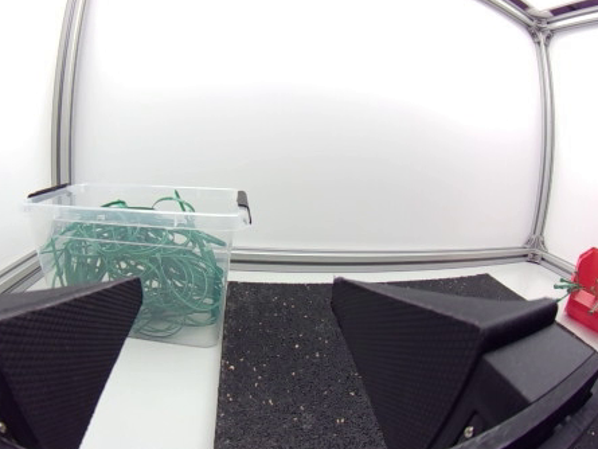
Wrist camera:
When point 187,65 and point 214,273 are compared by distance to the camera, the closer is point 214,273.
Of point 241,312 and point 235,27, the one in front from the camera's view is point 241,312.
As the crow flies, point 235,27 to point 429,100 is forty-six centimetres.
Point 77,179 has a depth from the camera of fifty-two centimetres.
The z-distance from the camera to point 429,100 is sixty-four centimetres.
